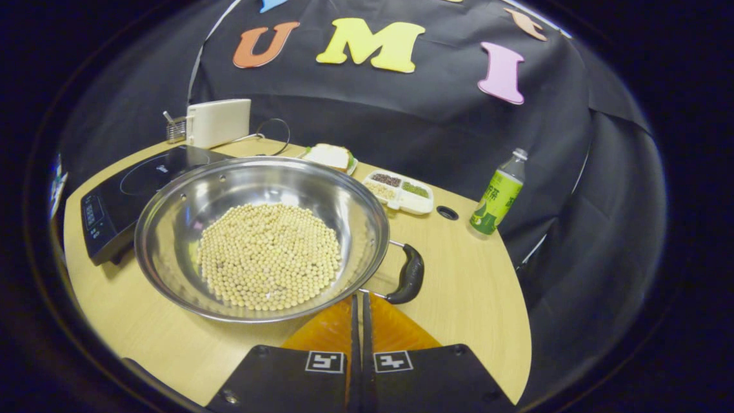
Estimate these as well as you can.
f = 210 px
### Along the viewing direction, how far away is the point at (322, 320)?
Roughly 0.101 meters.

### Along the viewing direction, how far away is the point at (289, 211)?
Roughly 0.255 meters.

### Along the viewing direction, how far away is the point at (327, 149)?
Roughly 0.510 meters.

